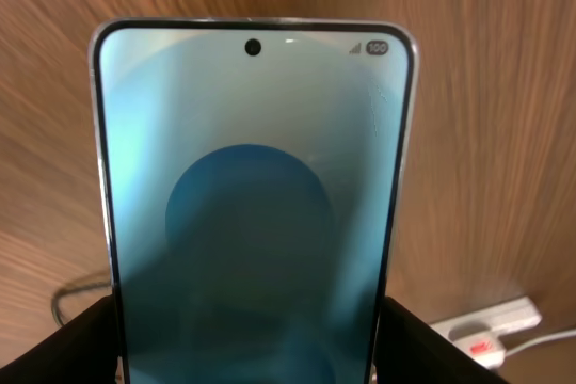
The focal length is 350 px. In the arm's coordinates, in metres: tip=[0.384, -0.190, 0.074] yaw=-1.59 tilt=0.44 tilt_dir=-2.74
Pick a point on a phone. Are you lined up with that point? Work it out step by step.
Phone: pixel (254, 108)
Where the gripper would land: (247, 315)
Gap right in the image ≈ 0.005 m
Gap up in the image ≈ 0.053 m
Image right, in the arm's axes = (cos(yaw), sin(yaw)) = (cos(-1.59), sin(-1.59)) = (-0.019, -1.000)
Image up, in the arm's axes = (-sin(yaw), cos(yaw)) = (1.000, -0.019)
Move = gap right × image right + gap up × image up = 0.005 × (-0.019, -1.000) + 0.053 × (1.000, -0.019) = (0.053, -0.006) m
Goal = tip + move = (0.384, -0.190) + (0.053, -0.006) = (0.437, -0.196) m
Length of the move = √(0.053² + (-0.006)²) = 0.053 m
Lined up (within 0.02 m)? 0.053 ≥ 0.02, so no
